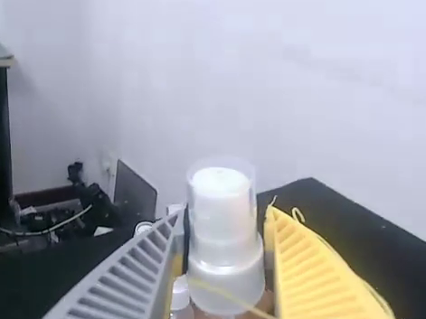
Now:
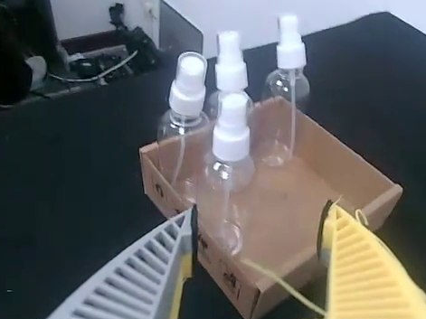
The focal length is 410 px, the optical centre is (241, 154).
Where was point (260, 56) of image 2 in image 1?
hidden
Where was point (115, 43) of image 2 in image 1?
[69, 198]
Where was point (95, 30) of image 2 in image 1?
[51, 185]
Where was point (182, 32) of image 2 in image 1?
[137, 189]
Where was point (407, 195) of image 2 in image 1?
out of view
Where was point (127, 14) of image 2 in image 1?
[86, 171]
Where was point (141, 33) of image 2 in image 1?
[97, 189]
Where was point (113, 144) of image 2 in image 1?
hidden
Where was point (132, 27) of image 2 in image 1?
[89, 183]
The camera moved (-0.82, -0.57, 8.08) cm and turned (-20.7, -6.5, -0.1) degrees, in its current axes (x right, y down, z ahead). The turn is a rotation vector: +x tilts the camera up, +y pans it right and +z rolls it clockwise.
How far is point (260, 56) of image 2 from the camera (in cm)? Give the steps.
In image 1: hidden, so can't triangulate
Estimated depth ≈ 57.0 cm
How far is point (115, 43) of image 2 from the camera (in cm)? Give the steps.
In image 1: (69, 198)
Lens distortion: small
Without the rotation = (69, 198) rotated by (20.7, 6.5, 0.1) degrees = (118, 48)
Disparity in y = 48 − 43 = 5 px, too small to triangulate
Estimated depth ≈ 175.0 cm
